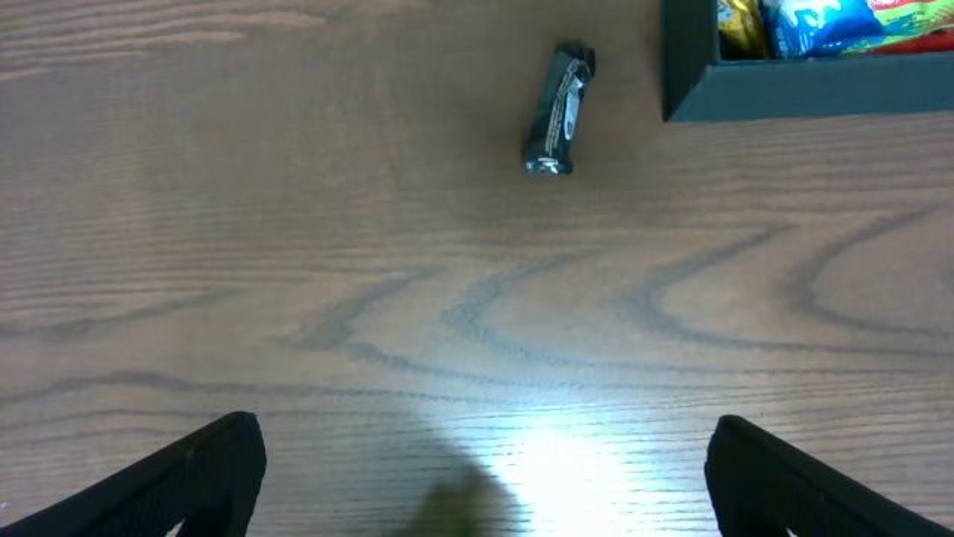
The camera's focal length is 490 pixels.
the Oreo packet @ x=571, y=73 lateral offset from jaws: Right 5.5 cm.
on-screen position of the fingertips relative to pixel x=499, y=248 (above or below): Below.
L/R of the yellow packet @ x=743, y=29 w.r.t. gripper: Right.
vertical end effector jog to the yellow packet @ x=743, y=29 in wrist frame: Up 7.5 cm.
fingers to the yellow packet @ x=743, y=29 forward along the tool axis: 22.8 cm.
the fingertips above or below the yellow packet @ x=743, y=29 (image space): Below.
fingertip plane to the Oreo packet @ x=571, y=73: 24.3 cm.
